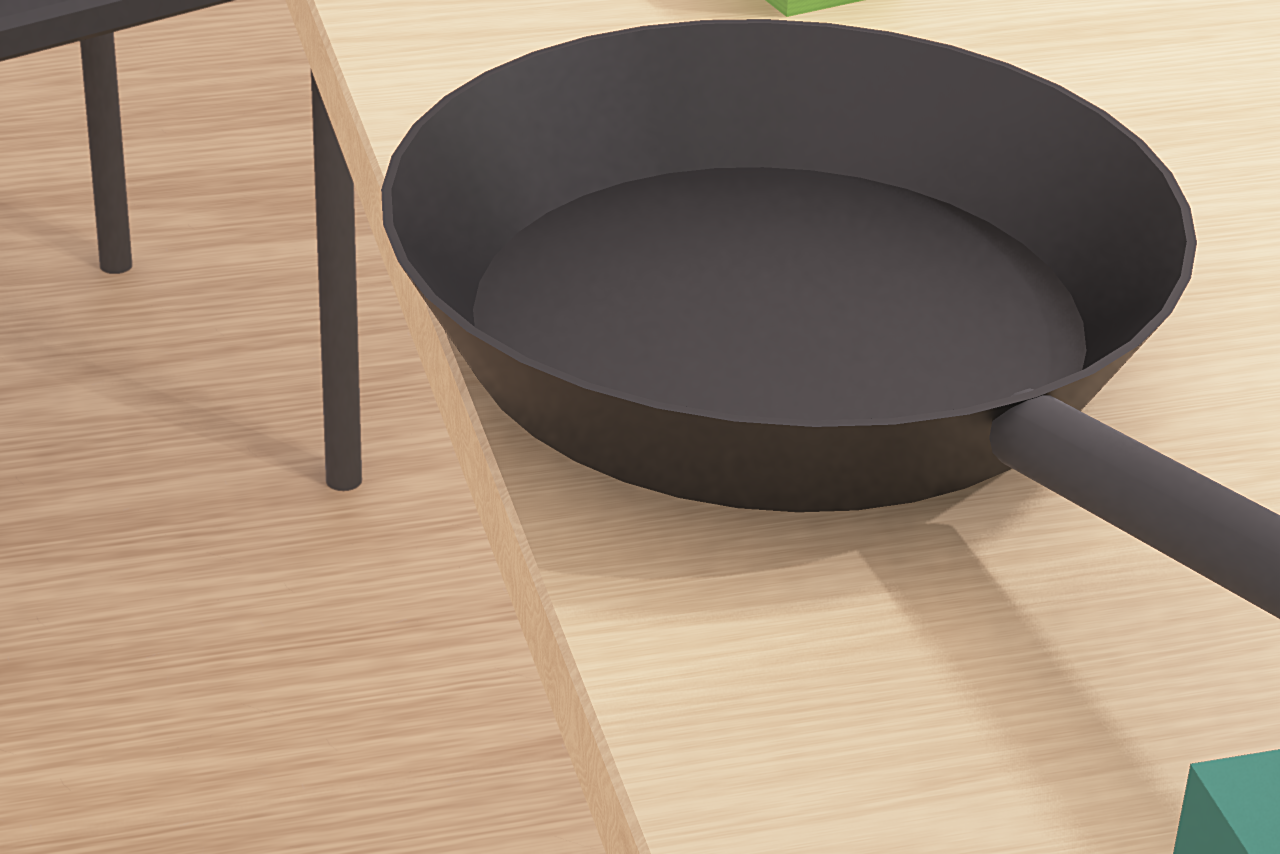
(1) distance camera the pan located at column 812, row 274
Solution: 86.3 centimetres
(2) Would you say pixel column 997, row 10 sits under 70 centimetres away from the camera? Return a boolean.
Solution: false
(3) am i right that pixel column 498, row 335 is further from camera than pixel column 1183, row 769
Return a boolean.
Solution: true
(4) Which of the two, pixel column 773, row 425 or pixel column 505, row 769, is further from the camera?
Solution: pixel column 505, row 769
(5) Depth to pixel column 1003, row 164, please.
Solution: 89.3 centimetres
(6) Quick one: depth of pixel column 221, row 161?
Solution: 253.7 centimetres
(7) Estimate the real-world distance between the pan located at column 812, row 274 and pixel column 221, row 161.
Solution: 174.1 centimetres
